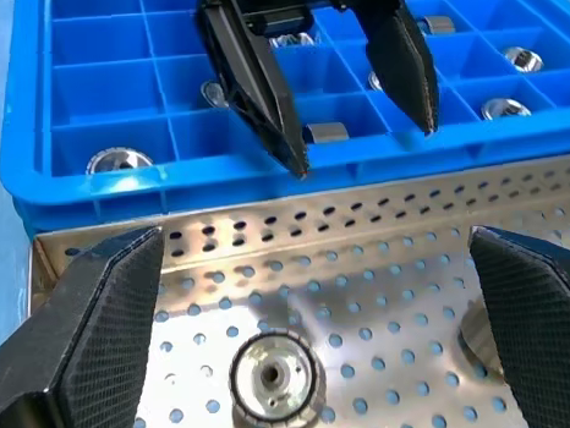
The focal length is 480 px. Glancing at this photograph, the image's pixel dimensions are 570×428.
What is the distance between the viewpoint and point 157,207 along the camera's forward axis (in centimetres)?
19.9

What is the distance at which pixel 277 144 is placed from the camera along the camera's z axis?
183 millimetres

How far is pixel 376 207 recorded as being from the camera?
24.6 cm

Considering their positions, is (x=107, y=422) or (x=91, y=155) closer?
(x=107, y=422)

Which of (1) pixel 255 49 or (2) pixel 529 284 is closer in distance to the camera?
(2) pixel 529 284

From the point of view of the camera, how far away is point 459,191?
260 mm

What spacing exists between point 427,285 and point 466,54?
7.51 inches

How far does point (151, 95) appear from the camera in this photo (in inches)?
11.21

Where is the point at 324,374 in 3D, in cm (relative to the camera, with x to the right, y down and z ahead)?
(1.6, 6.5, 20.0)

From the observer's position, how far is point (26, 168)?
18.9cm

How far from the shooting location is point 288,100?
0.18 m

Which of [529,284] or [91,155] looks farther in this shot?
[91,155]

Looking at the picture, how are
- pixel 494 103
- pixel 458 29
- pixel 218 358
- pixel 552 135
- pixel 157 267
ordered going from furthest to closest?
1. pixel 458 29
2. pixel 494 103
3. pixel 552 135
4. pixel 218 358
5. pixel 157 267

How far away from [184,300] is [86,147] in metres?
0.09

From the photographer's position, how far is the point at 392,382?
0.21m

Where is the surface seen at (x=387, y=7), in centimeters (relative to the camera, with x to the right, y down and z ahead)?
(4.5, -9.1, 21.2)

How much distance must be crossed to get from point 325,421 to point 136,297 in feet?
0.46

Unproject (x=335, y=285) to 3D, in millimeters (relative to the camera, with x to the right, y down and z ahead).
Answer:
(25, 35, 240)

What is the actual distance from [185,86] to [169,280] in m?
0.12

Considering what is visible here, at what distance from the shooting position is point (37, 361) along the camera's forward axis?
0.195 feet

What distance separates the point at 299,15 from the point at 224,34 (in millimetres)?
51

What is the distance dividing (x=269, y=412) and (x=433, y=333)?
0.09 meters

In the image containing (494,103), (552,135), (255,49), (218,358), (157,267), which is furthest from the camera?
(494,103)
